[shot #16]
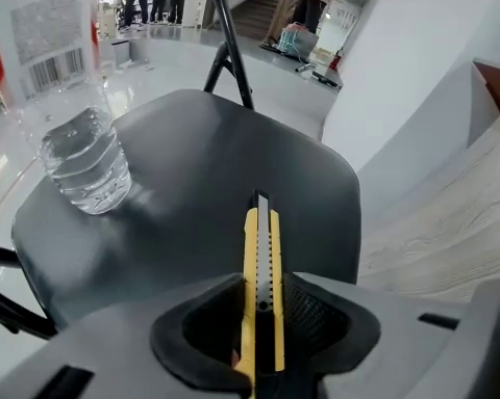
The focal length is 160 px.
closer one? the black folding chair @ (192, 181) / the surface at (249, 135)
black folding chair @ (192, 181)
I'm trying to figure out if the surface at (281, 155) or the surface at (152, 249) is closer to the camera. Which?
surface at (152, 249)
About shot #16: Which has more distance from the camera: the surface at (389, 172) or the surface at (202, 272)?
surface at (389, 172)
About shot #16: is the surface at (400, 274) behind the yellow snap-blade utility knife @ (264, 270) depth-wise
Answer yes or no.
yes
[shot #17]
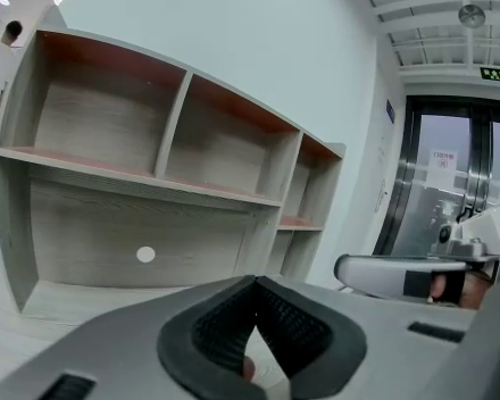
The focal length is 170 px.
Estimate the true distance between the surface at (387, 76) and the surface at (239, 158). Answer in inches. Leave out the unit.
65.8
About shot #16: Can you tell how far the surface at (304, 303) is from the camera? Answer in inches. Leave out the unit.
3.4
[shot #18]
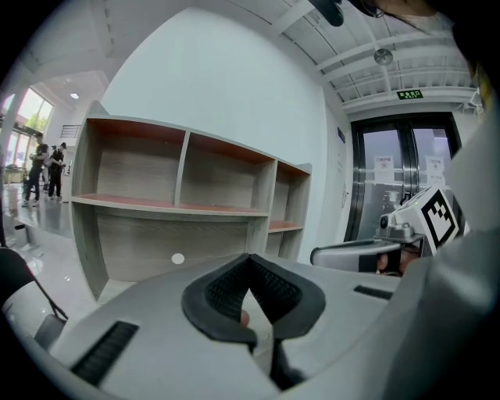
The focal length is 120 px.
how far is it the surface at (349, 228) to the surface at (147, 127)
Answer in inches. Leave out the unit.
93.8
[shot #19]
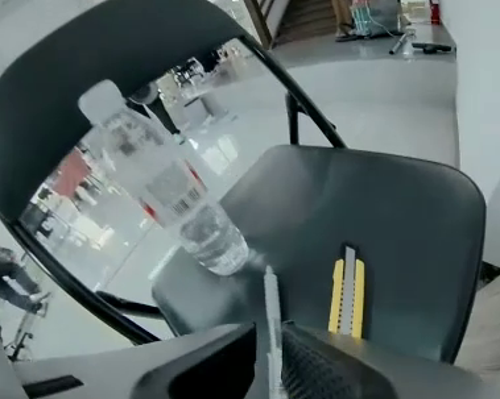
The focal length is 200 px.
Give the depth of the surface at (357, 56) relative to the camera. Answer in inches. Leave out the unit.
45.8
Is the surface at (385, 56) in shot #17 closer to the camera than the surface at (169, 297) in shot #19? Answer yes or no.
no
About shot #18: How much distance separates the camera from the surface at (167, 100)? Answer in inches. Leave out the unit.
12.0
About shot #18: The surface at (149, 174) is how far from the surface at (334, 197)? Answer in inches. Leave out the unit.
59.9
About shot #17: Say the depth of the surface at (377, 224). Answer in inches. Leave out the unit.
62.7
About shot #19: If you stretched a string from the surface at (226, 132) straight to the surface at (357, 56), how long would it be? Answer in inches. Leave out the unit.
49.9
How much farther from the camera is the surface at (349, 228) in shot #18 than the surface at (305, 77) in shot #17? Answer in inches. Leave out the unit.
38.4
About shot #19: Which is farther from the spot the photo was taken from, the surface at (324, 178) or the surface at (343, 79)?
surface at (343, 79)
